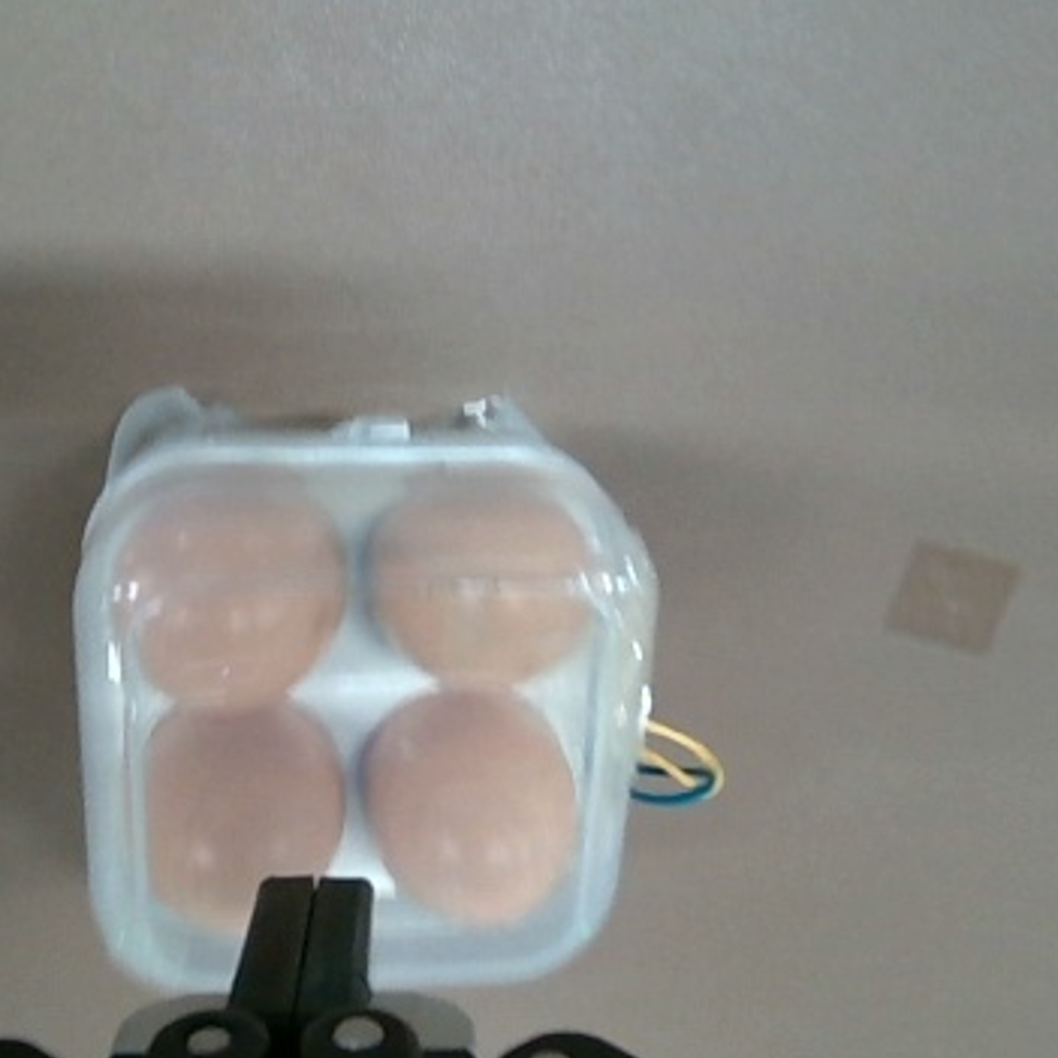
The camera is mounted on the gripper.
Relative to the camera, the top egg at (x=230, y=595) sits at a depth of 7.8 in.
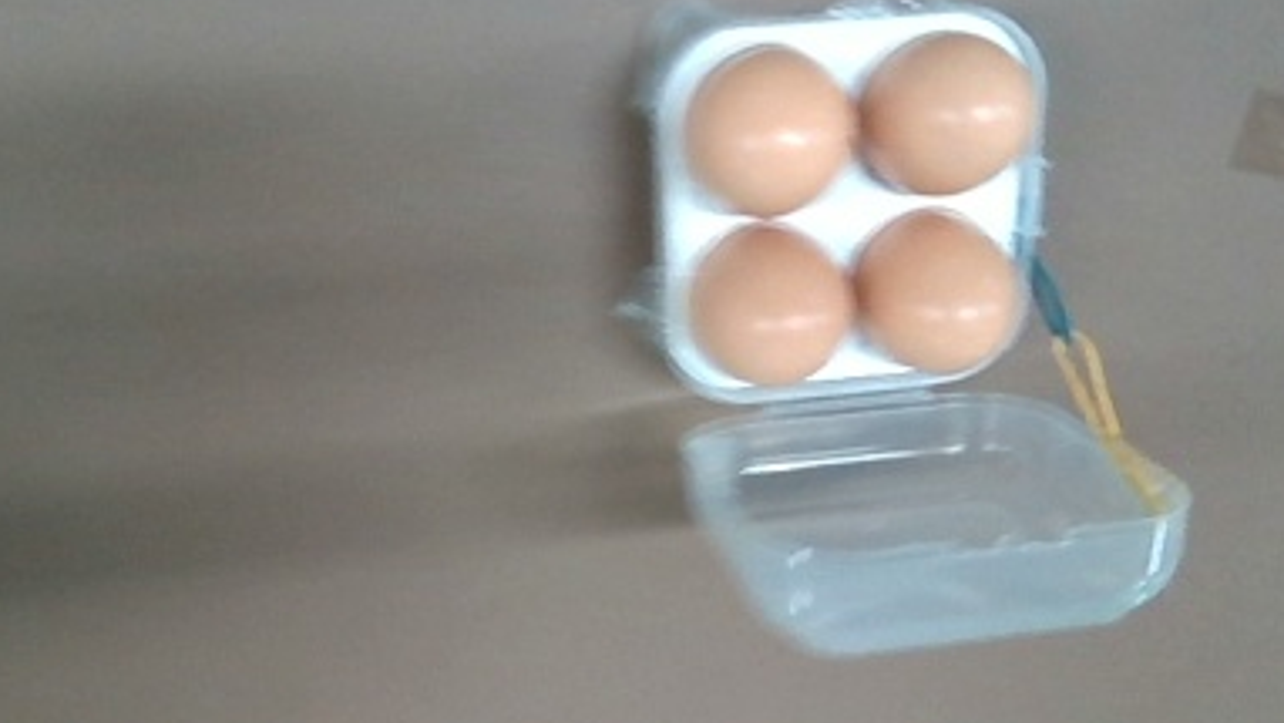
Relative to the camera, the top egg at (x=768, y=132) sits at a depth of 12.3 in.
